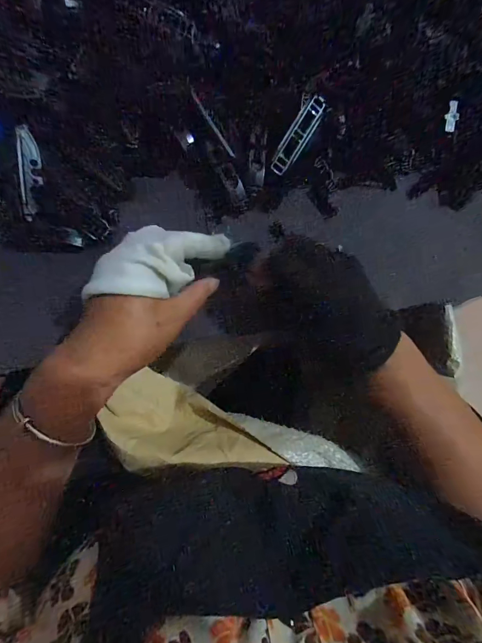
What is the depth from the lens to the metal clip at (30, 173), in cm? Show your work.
Edges: (21, 124), (30, 222)
Real size across the view ≈ 9.1 cm
Size in the image = √((30 − 21)² + (222 − 124)²) = 98 px
Focal length ≈ 330 px
Distance from the camera = focal length × real size ÷ size in the image = 330 × 9.1 ÷ 98 = 30.6 cm
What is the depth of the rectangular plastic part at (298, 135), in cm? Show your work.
Edges: (322, 97), (275, 173)
Real size across the view ≈ 8.2 cm
Size in the image = √((322 − 275)² + (173 − 97)²) = 89 px
Distance from the camera = focal length × real size ÷ size in the image = 330 × 8.2 ÷ 89 = 30.4 cm
